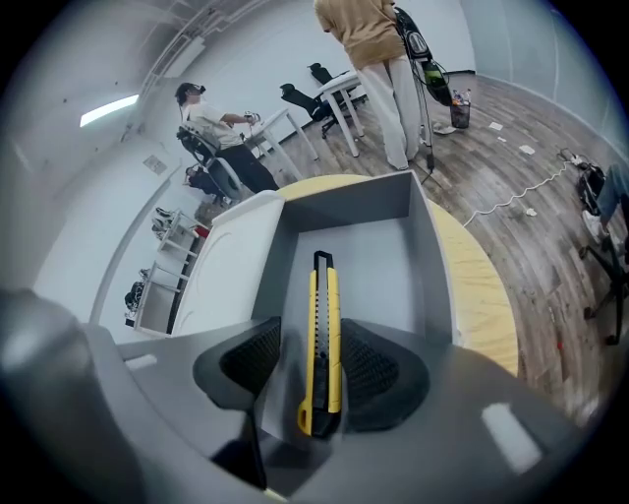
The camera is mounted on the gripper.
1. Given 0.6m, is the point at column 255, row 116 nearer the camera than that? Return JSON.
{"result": false}
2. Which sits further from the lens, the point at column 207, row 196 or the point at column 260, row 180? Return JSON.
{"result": "point at column 207, row 196"}
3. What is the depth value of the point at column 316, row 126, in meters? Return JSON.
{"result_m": 2.41}
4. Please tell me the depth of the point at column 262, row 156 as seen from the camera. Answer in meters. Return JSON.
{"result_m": 3.02}
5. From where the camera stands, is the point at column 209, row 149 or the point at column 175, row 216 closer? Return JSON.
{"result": "point at column 209, row 149"}
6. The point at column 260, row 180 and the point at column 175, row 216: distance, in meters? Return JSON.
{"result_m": 2.20}
